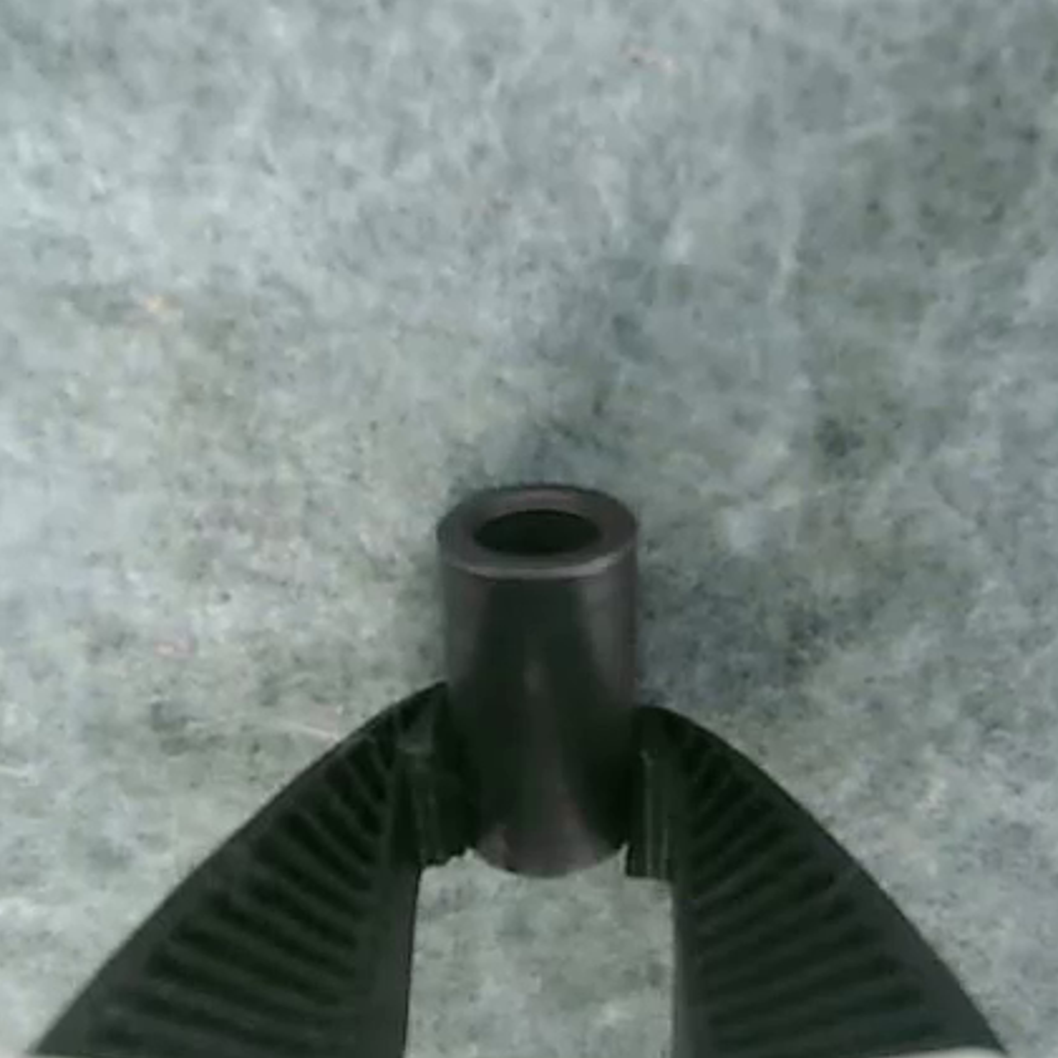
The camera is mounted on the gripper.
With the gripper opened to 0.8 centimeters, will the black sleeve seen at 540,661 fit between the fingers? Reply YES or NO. NO
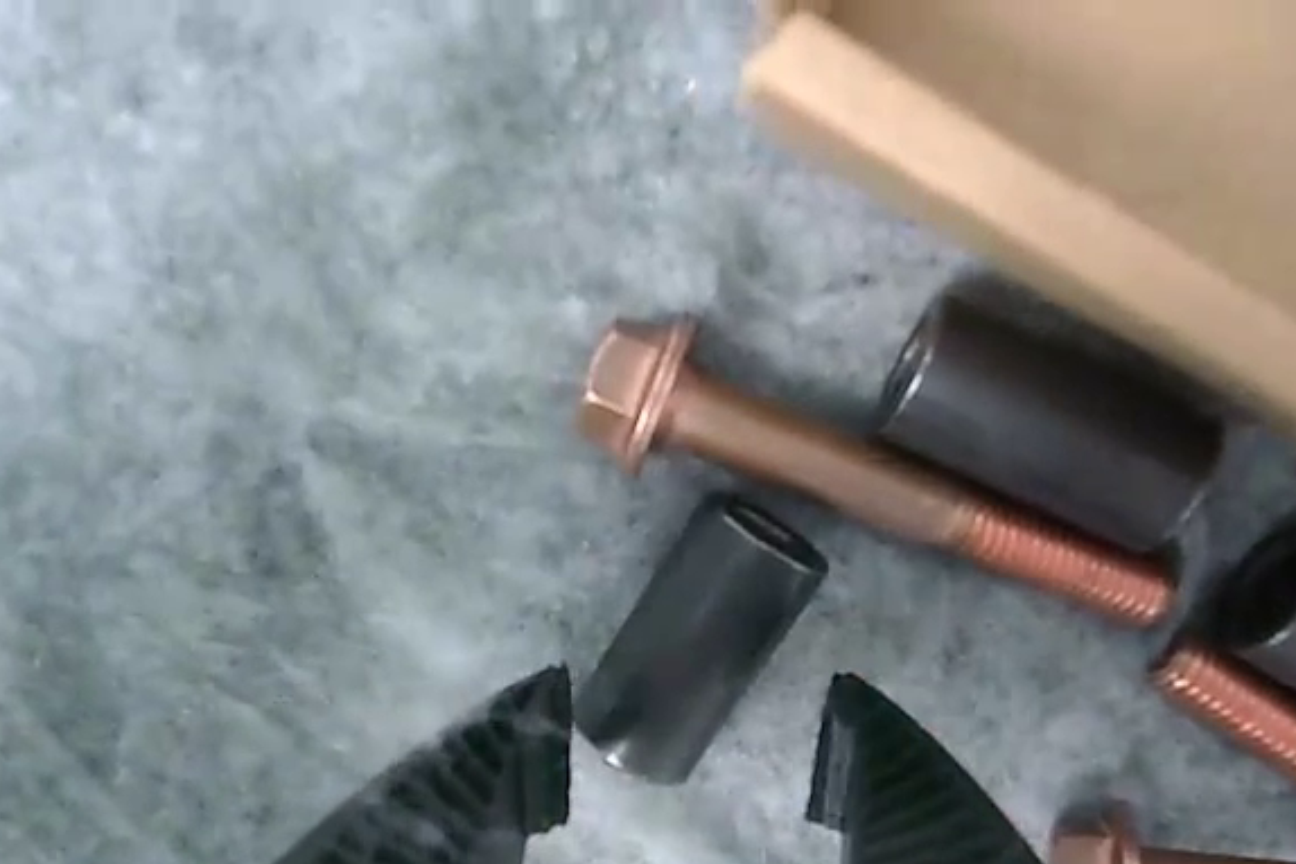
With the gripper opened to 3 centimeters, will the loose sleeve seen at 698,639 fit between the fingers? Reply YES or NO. YES
